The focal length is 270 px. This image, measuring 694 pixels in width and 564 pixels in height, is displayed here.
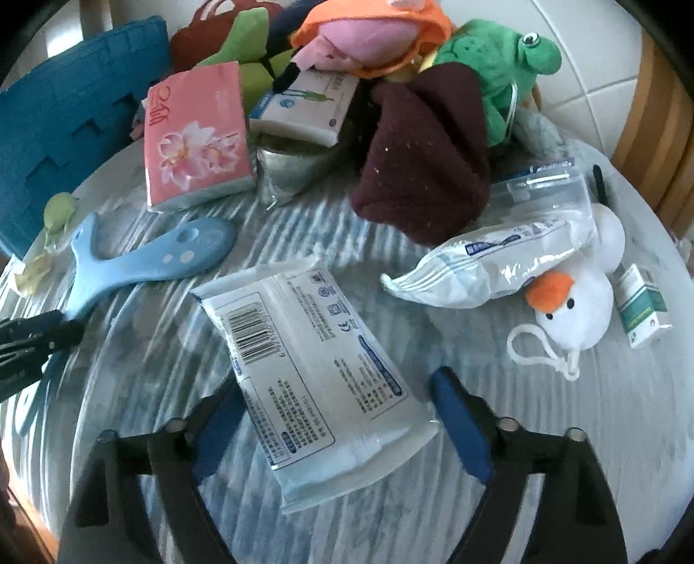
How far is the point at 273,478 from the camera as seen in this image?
9.4cm

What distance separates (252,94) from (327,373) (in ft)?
0.806

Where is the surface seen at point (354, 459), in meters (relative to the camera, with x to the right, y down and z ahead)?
(0.005, 0.063, 0.090)

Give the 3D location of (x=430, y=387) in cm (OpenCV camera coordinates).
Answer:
(4.1, 4.2, 11.4)

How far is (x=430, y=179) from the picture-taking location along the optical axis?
10.5cm

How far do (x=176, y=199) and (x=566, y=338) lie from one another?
258 mm

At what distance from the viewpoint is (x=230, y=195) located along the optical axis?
199 millimetres

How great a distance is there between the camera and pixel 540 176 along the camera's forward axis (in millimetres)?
110

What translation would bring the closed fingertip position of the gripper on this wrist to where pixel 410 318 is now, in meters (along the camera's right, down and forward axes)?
(0.034, -0.025, 0.006)

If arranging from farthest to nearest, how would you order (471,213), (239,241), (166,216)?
(166,216), (239,241), (471,213)

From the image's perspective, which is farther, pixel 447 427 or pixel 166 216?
pixel 166 216

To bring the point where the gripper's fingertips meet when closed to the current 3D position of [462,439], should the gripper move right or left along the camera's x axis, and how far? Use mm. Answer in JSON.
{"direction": "right", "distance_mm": 41}

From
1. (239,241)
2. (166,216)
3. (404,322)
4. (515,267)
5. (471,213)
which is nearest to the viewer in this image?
(515,267)

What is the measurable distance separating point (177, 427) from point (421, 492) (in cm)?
9.9

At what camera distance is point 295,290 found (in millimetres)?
128

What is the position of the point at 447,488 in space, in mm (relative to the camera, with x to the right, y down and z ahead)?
(46, 84, 88)

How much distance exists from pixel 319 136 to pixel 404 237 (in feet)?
0.311

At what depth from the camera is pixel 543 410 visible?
0.101 m

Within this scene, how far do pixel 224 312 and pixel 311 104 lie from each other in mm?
165

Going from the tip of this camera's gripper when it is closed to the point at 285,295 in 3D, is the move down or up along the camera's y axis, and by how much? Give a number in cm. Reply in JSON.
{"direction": "up", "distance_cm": 3.7}

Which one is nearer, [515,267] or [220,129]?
[515,267]

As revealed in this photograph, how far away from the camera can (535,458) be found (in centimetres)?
5.2

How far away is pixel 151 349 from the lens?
0.418 ft

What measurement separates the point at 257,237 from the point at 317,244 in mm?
43

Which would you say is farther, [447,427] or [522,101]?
[522,101]

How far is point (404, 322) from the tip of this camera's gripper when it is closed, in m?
0.039

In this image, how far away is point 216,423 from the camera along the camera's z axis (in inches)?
3.00
